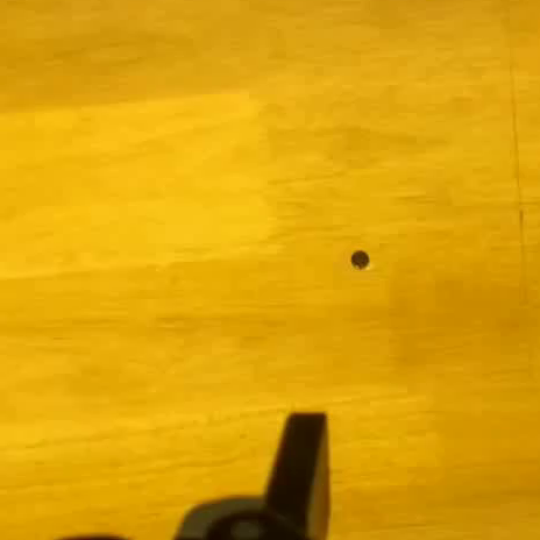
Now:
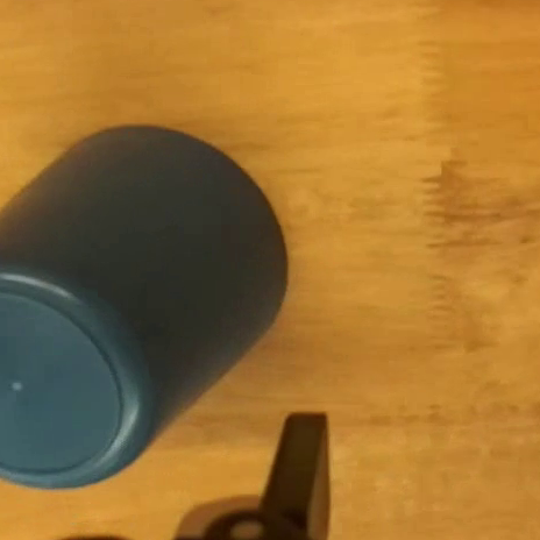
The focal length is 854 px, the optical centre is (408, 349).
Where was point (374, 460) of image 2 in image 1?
out of view
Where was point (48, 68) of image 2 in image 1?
out of view
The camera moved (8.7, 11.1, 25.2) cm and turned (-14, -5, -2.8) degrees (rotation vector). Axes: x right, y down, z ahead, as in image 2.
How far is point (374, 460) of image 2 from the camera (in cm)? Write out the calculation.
Match in image 1: out of view, so can't triangulate
Depth ≈ 27.7 cm
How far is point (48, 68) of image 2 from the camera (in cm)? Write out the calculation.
Match in image 1: out of view, so can't triangulate
Depth ≈ 23.2 cm
